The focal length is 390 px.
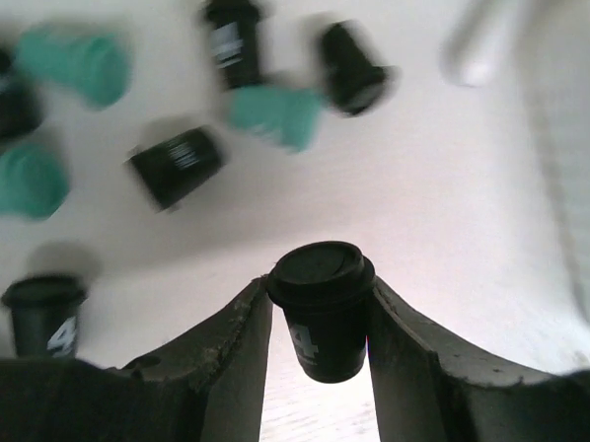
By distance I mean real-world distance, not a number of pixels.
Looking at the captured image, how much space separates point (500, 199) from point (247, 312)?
0.20m

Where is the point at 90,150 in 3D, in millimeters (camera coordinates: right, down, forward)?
(-111, -38, 210)

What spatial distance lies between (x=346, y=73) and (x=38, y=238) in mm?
185

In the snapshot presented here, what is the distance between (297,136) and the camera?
0.652 feet

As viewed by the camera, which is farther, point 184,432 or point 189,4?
point 189,4

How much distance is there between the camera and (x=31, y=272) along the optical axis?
0.671 feet

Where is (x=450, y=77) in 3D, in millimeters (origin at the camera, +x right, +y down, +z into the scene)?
(97, -89, 240)

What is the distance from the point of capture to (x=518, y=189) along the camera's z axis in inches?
9.69

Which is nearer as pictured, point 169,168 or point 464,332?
point 169,168

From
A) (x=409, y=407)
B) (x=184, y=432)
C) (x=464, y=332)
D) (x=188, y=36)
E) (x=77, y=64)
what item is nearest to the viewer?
(x=184, y=432)

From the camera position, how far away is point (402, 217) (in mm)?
235

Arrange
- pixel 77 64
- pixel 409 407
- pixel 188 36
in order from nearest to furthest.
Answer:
pixel 409 407 → pixel 77 64 → pixel 188 36

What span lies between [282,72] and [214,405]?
19.6cm

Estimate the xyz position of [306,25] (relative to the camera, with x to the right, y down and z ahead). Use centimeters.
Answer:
(0.7, -11.5, 22.8)

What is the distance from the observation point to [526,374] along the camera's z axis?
0.07 meters

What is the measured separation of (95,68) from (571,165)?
0.855 ft

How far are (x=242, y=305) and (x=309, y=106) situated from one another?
0.12 meters

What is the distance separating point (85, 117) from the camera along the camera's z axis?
0.21m

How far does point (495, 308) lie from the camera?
24.3 centimetres

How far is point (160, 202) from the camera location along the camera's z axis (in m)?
0.19

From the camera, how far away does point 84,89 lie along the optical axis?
0.604 feet

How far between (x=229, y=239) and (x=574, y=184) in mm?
203

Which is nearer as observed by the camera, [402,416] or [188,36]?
[402,416]
